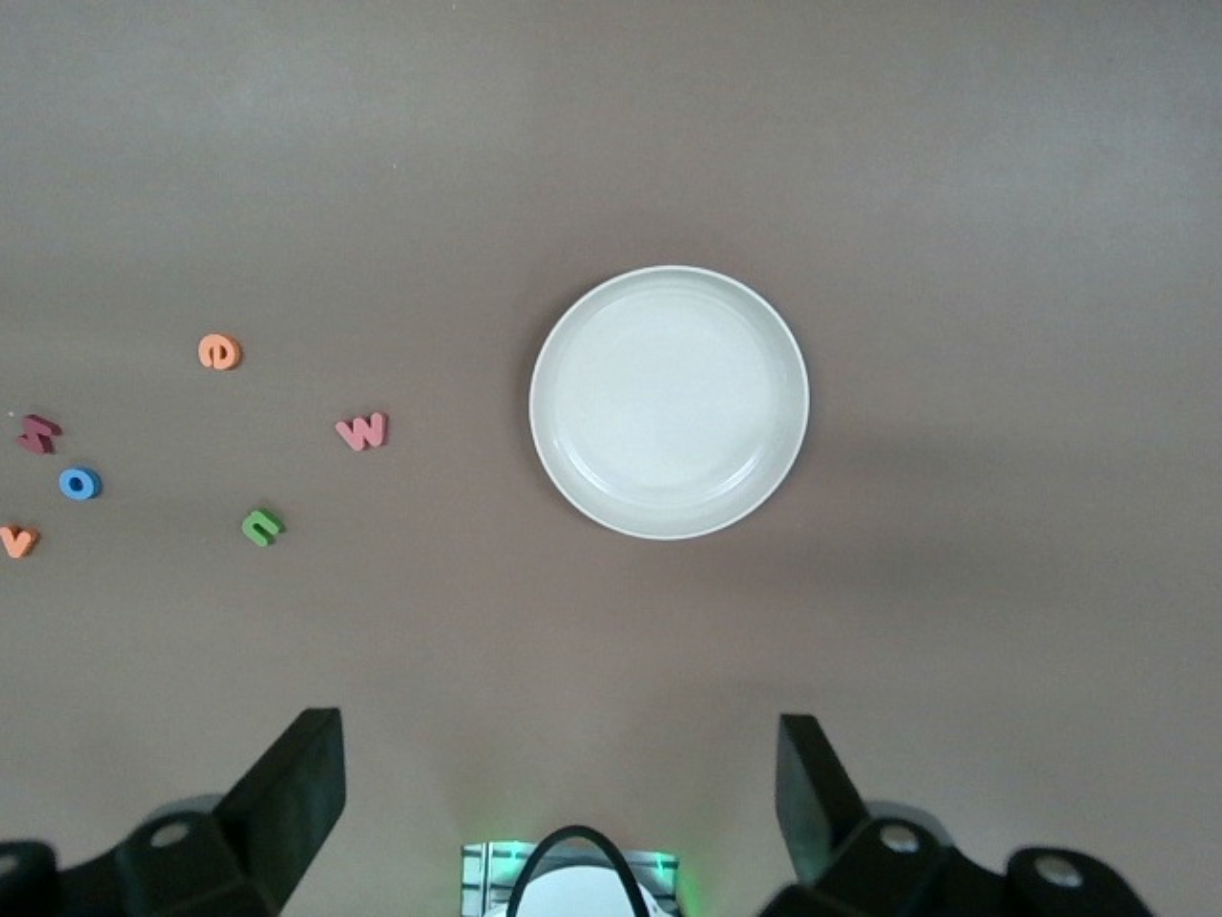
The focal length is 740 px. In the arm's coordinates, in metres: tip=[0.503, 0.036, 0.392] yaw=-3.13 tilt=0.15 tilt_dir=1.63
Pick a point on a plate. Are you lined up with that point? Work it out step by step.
Plate: pixel (669, 386)
Spot straight below the gripper: (591, 401)
Error right in the picture ~ 0.057 m
Error up in the picture ~ 0.010 m
Picture right, in the arm's axes = (cos(yaw), sin(yaw)) = (cos(-3.13), sin(-3.13)) = (-1.000, -0.012)
Picture up, in the arm's axes = (-sin(yaw), cos(yaw)) = (0.012, -1.000)
Move = error right * picture right + error up * picture up = 0.057 * (-1.000, -0.012) + 0.010 * (0.012, -1.000) = (-0.057, -0.011) m
Target = tip + move = (0.503, 0.036) + (-0.057, -0.011) = (0.446, 0.025) m
Distance to move = sqrt((-0.057)**2 + (-0.011)**2) = 0.058 m
Lined up (within 0.02 m)? 0.058 >= 0.02, so no
